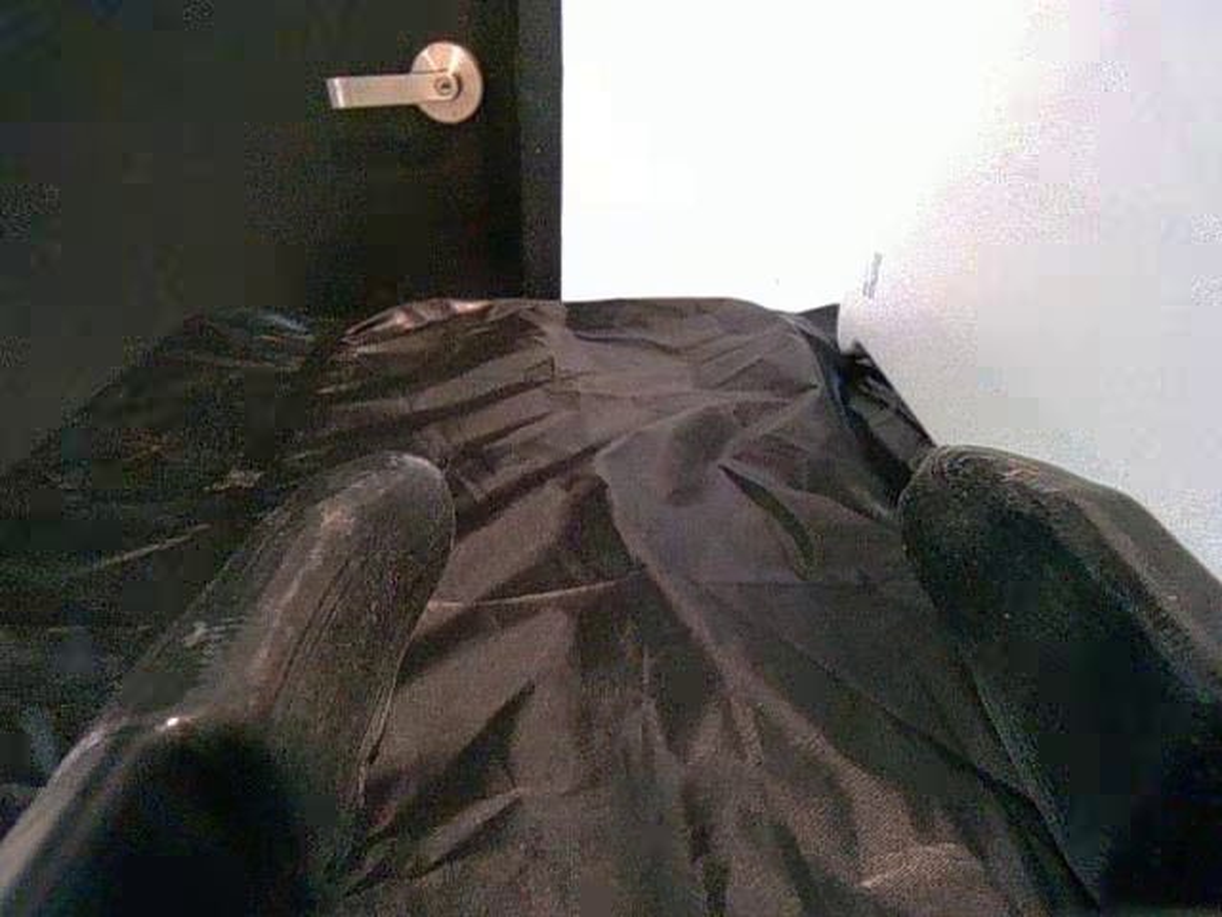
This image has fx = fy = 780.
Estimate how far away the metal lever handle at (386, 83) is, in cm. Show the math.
Real span ≈ 13.3 cm
Edge pixels: (325, 83), (482, 83)
Apparent span = 482 - 325 = 157 px
Distance from the camera = focal length · real span / apparent span = 780 · 13.3 / 157 = 66.1 cm
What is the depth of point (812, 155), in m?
0.650
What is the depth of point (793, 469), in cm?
35.9
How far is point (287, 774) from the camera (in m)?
0.061
